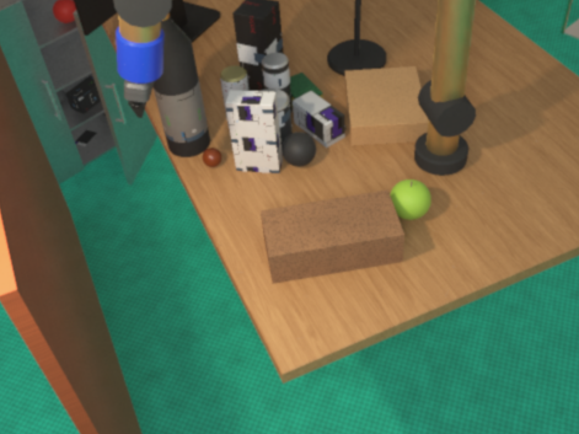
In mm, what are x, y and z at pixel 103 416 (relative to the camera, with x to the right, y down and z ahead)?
(-291, 312, 1115)

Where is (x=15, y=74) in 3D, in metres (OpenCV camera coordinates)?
(-0.880, -0.458, 2.251)

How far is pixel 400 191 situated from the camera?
1.235 metres

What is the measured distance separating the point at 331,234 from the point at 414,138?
348 mm

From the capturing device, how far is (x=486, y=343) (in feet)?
6.696

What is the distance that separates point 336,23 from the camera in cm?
171.6

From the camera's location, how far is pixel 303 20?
1738 millimetres

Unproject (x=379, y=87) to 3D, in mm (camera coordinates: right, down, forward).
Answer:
(183, -264, 1456)

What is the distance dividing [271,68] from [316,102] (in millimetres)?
114

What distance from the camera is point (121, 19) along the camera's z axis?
38.09 inches

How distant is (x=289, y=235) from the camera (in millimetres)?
1169

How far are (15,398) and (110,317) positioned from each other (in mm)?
352

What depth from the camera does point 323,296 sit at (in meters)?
1.169

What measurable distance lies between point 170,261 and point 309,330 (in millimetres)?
1269

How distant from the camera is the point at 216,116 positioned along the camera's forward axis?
1.508m

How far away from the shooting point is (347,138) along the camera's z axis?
1431 mm
